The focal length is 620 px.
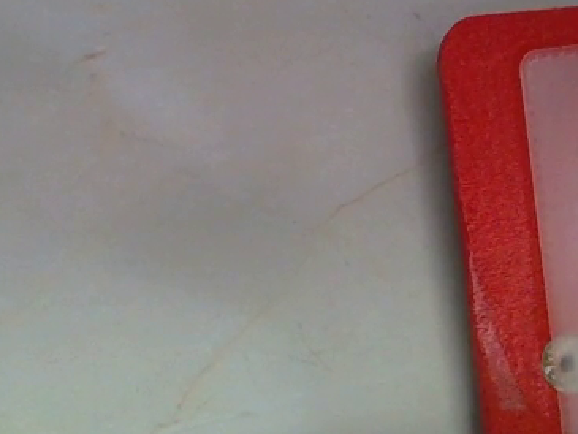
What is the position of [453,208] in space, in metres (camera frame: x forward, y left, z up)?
(0.100, -0.026, 0.001)

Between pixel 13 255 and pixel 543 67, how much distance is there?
0.085 meters

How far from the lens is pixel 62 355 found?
0.092 meters

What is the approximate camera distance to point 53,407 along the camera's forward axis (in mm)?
92

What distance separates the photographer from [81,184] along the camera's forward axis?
93mm

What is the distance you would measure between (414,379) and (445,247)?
2.1 centimetres

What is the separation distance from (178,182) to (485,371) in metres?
0.054

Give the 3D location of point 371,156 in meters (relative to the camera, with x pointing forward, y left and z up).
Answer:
(0.099, -0.013, 0.010)

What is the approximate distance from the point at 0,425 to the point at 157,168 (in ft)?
0.148

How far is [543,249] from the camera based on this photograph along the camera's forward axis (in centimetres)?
9.5

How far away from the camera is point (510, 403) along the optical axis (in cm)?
9.5

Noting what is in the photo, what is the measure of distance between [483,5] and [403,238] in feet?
0.132

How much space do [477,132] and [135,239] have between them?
54 mm

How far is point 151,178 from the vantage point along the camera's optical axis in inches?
3.73

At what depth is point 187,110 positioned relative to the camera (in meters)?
0.096

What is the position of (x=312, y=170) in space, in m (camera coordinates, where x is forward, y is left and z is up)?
(0.098, -0.004, 0.007)

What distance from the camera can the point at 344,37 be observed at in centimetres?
9.9

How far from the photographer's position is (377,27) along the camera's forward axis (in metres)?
0.100
